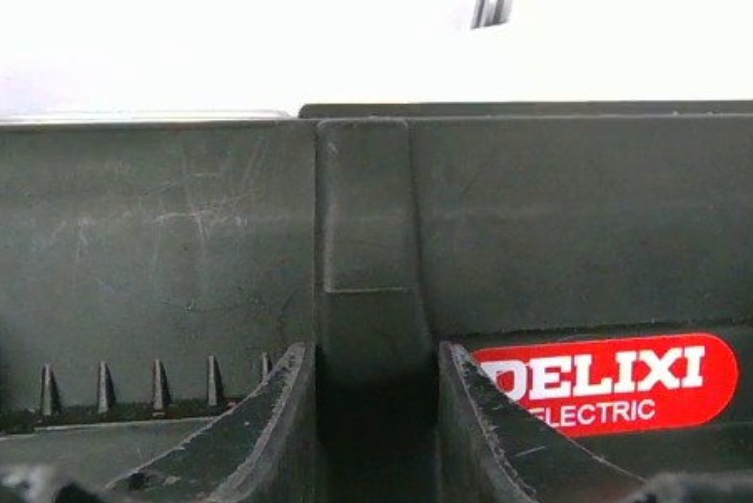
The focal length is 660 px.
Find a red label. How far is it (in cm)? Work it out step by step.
Position in the image: (668, 380)
Edge pixels: (604, 341), (610, 431)
Size in the image = √((610 - 604)² + (431 - 341)²) = 90 px
Real size ≈ 2.6 cm
Depth = focal length · real size / size in the image = 660 · 2.6 / 90 = 19.1 cm
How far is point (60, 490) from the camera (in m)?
0.035
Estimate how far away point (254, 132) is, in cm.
16.3
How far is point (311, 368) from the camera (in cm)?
12.8
